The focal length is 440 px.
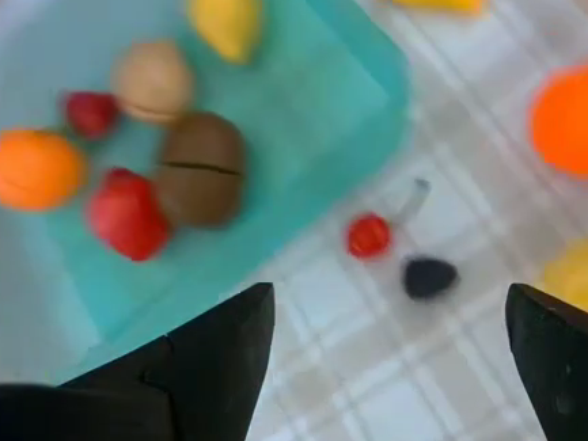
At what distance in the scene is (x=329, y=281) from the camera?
245 millimetres

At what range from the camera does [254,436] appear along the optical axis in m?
0.25

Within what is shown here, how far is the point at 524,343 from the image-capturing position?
0.09 meters

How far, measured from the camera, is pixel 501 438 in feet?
0.64

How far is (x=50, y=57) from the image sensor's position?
36.3 centimetres

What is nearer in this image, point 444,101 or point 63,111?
point 444,101

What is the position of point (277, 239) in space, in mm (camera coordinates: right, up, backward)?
(-9, -11, -260)

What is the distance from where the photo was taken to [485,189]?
0.22 meters

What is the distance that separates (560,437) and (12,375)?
355 millimetres

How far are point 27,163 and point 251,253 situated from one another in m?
0.15

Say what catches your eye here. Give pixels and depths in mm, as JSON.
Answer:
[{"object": "brown fruit", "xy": [201, 167], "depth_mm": 235}, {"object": "cherry", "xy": [370, 234], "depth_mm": 222}, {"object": "dark berry", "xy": [431, 277], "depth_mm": 207}]

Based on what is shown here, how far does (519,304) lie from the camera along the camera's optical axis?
0.09m

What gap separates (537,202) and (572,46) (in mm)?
81

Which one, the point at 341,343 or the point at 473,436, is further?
the point at 341,343

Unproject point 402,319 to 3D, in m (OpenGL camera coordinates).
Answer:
(0.057, -0.052, -0.225)

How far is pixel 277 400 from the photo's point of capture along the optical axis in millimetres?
245

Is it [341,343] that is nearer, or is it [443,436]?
[443,436]

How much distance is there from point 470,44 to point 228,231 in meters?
0.18
